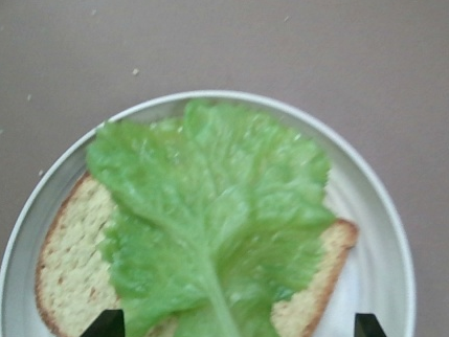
depth from camera for the lettuce at [216, 248]
A rough figure will do.

0.17 metres

depth from camera for the bread at [74, 267]
A rough figure will do.

0.19 metres

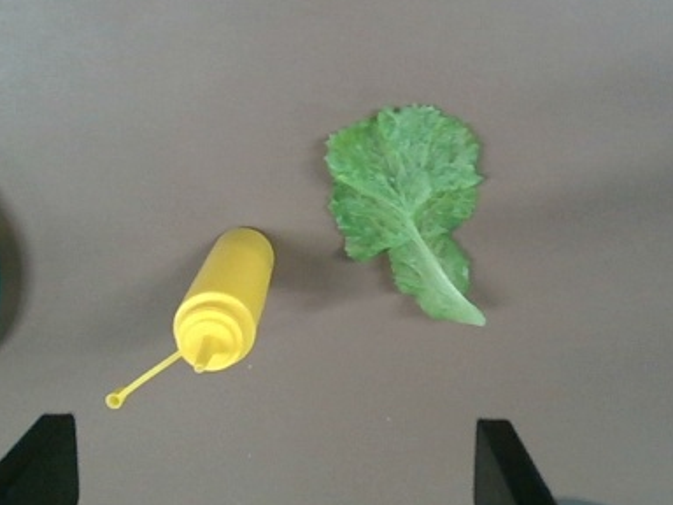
depth from camera for the lettuce
A rough figure will do.

0.49 metres

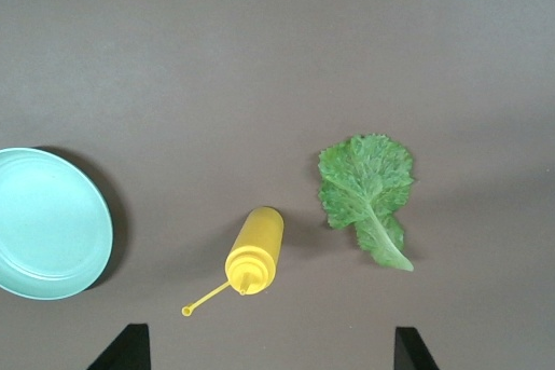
depth from camera for the leaf
A rough figure will do.

0.49 metres

